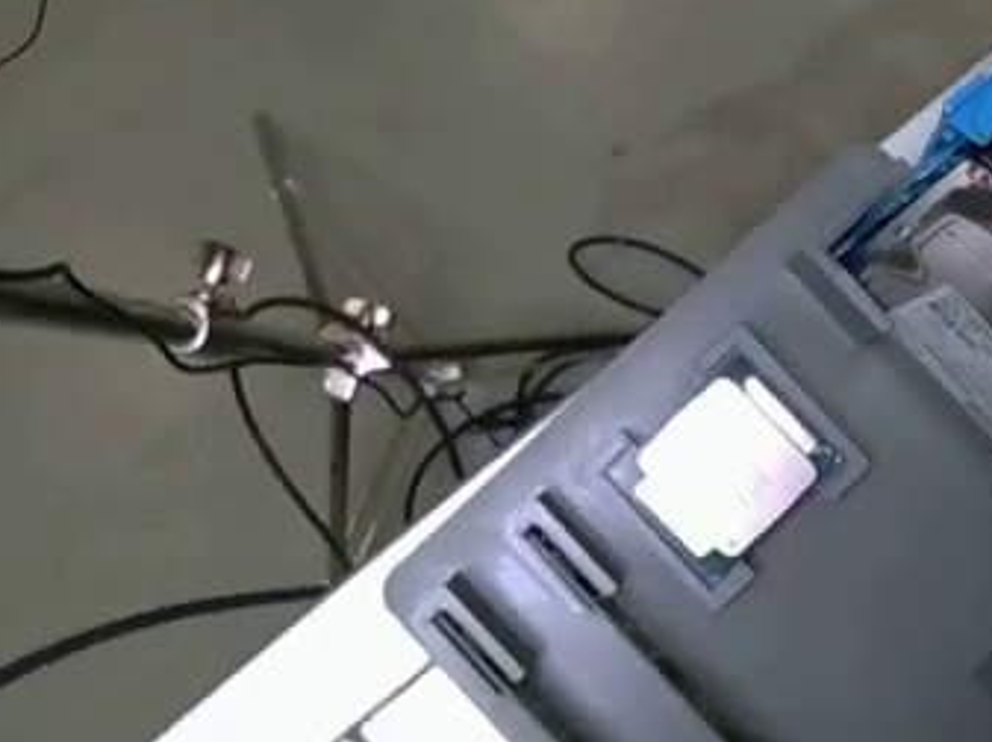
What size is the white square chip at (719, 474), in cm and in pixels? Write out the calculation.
Actual size ≈ 5.0 cm
Endpoints: (666, 528), (787, 407)
Size in pixels = √((787 − 666)² + (528 − 407)²) = 171 px
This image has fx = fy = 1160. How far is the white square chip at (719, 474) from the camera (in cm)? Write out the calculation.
Depth = focal length × actual size / size in pixels = 1160 × 5.0 / 171 = 33.9 cm
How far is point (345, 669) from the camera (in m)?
0.360
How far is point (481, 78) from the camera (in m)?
1.246
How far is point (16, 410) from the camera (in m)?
1.226
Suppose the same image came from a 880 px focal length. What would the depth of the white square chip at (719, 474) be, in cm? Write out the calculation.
Depth = focal length × actual size / size in pixels = 880 × 5.0 / 171 = 25.7 cm
